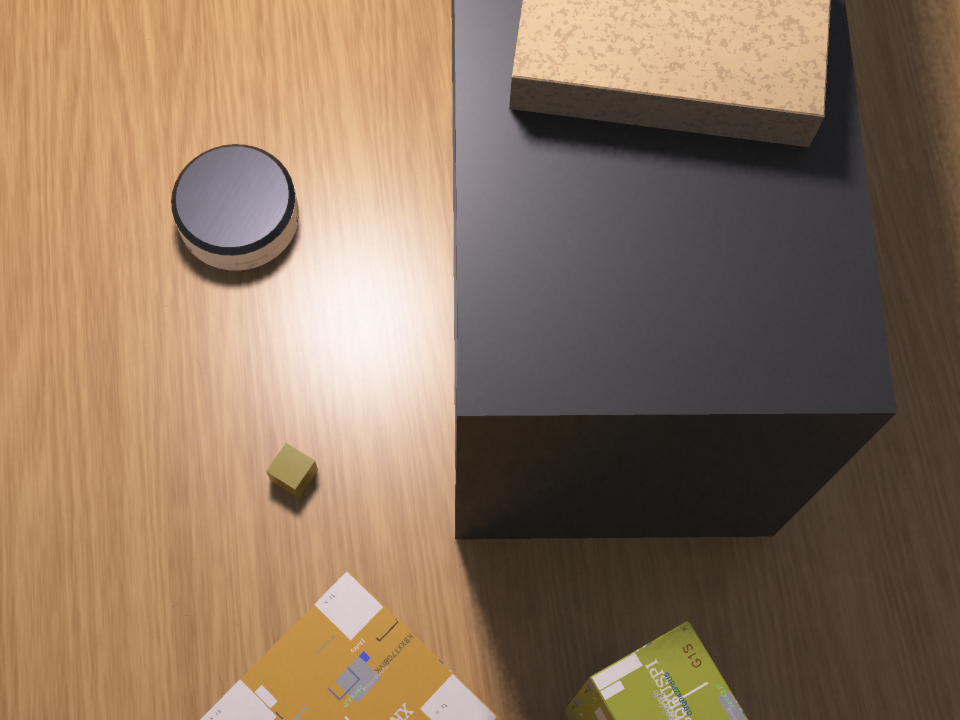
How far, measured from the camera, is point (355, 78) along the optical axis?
102.0cm

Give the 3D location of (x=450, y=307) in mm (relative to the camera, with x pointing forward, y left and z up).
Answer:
(959, 21, 36)

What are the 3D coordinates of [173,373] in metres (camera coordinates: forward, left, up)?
(0.938, 0.209, -0.009)

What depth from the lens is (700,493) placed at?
0.80 meters

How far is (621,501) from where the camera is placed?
2.668ft

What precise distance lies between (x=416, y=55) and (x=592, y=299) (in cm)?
41.7

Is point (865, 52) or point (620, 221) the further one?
point (865, 52)

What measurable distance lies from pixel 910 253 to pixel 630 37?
0.38 metres

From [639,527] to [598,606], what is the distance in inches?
2.34

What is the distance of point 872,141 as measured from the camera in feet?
3.32

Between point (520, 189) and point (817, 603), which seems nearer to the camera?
point (520, 189)

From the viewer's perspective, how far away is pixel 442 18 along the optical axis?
40.90 inches

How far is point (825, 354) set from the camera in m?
0.67

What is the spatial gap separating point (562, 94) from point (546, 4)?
47mm

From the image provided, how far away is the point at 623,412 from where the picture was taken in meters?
0.66

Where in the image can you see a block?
(292, 470)

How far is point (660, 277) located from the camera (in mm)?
679
